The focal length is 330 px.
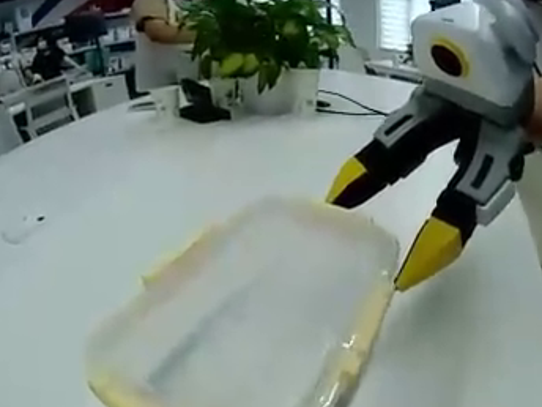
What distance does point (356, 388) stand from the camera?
17.8 cm

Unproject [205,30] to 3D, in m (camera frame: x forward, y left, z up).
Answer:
(0.692, 0.134, 0.409)

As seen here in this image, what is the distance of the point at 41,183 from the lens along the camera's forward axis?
18.80 inches

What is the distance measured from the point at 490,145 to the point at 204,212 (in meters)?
0.286

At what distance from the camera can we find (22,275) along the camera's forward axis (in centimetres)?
26.7

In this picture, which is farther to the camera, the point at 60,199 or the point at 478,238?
the point at 60,199

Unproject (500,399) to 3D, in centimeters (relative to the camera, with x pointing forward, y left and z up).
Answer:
(16.0, -16.6, -12.0)

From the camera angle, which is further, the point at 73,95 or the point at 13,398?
the point at 73,95

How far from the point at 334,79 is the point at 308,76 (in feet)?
2.546

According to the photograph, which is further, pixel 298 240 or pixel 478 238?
pixel 478 238

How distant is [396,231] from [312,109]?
49.2cm

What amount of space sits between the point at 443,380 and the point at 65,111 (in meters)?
3.320

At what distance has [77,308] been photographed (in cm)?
23.0

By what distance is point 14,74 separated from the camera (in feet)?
10.400

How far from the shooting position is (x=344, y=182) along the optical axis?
232 millimetres

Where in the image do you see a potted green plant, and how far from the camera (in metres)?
[260,38], 0.667 metres

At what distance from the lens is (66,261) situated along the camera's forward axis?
0.286m

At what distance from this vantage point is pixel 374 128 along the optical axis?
686 mm

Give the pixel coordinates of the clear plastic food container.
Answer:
(241, 335)
